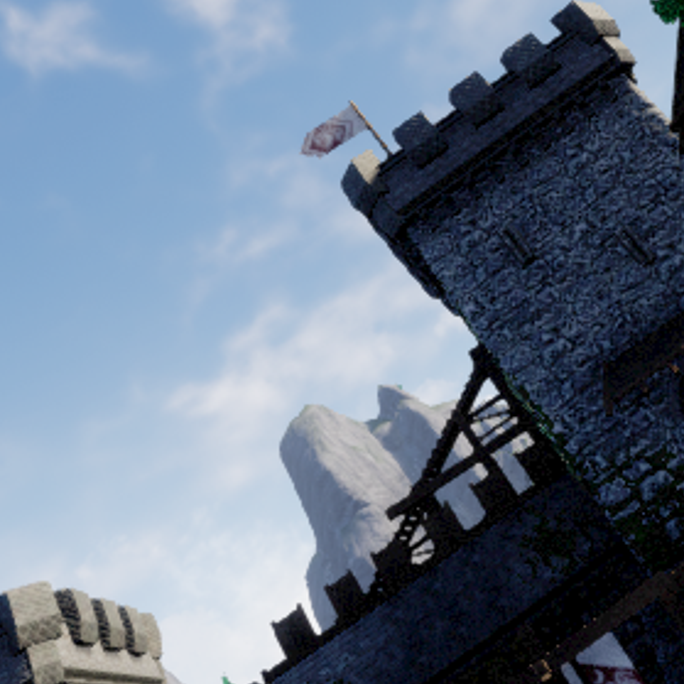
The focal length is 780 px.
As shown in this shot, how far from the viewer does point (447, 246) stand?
27.4m

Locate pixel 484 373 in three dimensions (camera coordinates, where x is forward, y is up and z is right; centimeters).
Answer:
(3078, -109, 575)

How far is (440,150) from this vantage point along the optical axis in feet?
90.6

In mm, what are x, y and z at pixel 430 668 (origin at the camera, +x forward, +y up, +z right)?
(25622, -9796, 2939)

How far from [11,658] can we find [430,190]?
2019 cm

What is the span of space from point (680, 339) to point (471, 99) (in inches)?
443

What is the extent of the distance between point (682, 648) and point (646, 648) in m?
3.56

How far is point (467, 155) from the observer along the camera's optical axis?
27.5 metres

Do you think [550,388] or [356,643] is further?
[356,643]

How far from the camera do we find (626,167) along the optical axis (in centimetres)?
2562

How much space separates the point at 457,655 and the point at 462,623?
89 centimetres

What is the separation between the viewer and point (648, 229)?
24.8 meters

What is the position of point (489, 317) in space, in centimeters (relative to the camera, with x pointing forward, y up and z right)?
(2614, 94, 508)

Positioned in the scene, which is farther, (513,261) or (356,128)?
(356,128)

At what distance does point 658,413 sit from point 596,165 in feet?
28.7

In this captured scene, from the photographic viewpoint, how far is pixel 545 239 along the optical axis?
26.1 metres

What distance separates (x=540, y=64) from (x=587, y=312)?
30.6 ft

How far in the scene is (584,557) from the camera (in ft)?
82.4

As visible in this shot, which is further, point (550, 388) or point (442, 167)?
point (442, 167)

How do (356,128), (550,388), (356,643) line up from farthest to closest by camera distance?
(356,128) → (356,643) → (550,388)

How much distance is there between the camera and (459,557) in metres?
26.3

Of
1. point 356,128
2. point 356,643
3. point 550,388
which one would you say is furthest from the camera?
point 356,128

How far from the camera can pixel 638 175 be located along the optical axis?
25386mm
